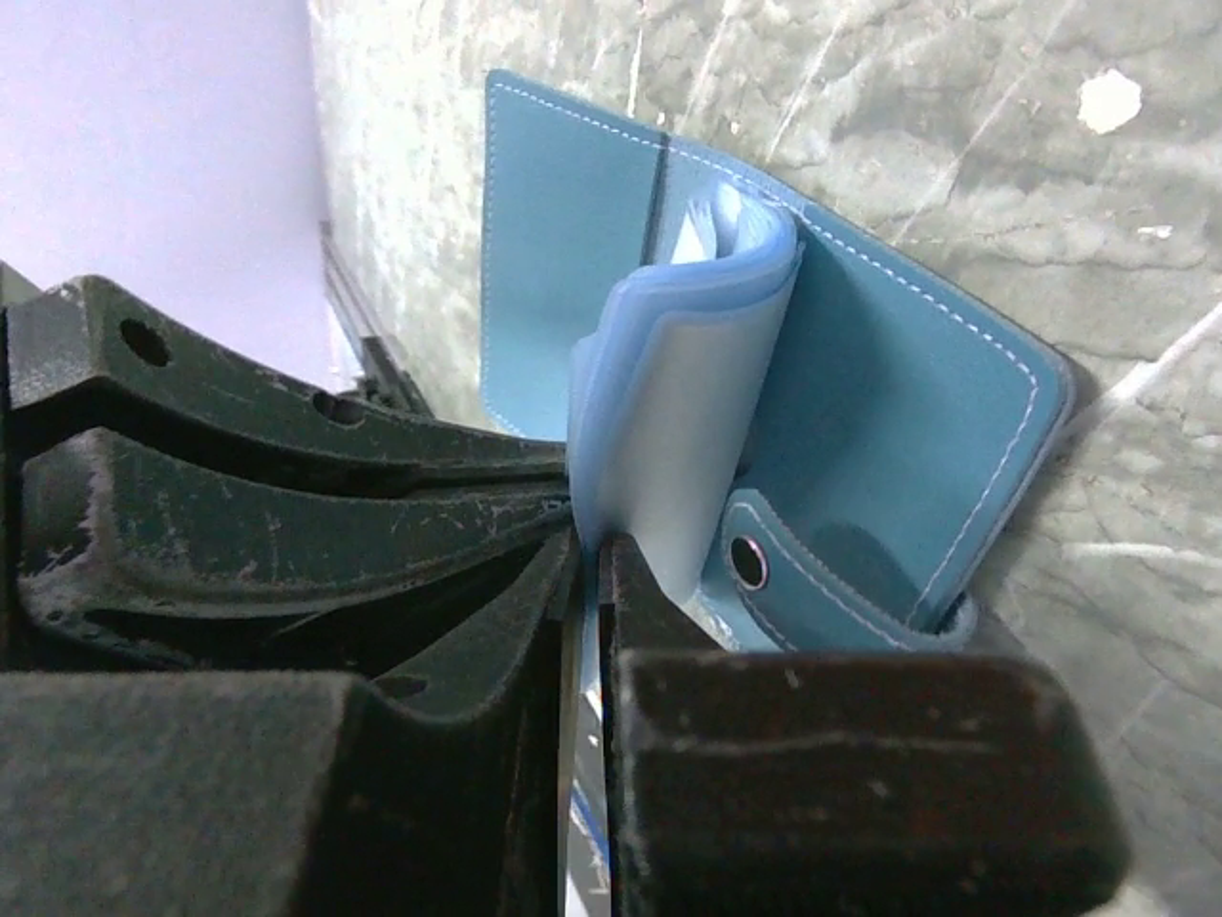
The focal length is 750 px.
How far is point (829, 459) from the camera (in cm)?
13.7
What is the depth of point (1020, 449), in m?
0.103
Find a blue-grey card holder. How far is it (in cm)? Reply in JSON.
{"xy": [892, 425], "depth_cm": 12.3}
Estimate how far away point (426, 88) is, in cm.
33.2
